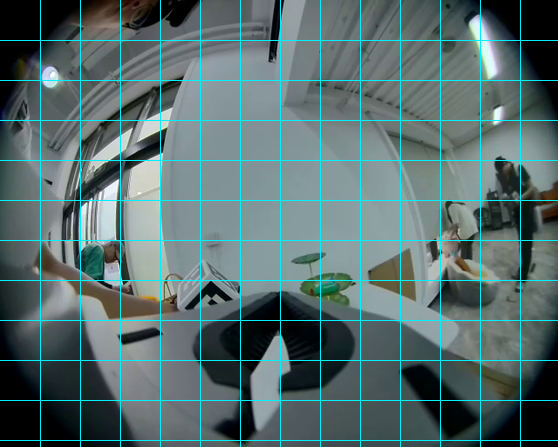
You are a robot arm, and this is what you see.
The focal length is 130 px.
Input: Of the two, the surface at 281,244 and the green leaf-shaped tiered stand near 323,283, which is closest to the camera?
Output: The green leaf-shaped tiered stand near 323,283.
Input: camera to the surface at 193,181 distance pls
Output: Approx. 0.848 m.
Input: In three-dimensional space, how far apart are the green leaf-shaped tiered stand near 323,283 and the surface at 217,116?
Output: Approx. 1.505 m.
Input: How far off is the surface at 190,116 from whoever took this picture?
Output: Approx. 0.914 m.
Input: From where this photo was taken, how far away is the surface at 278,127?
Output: Approx. 0.998 m.
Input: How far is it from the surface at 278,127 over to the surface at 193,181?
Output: Approx. 0.827 m.
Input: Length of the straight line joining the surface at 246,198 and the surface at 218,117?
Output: Approx. 0.875 m.
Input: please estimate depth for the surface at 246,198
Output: Approx. 0.881 m.
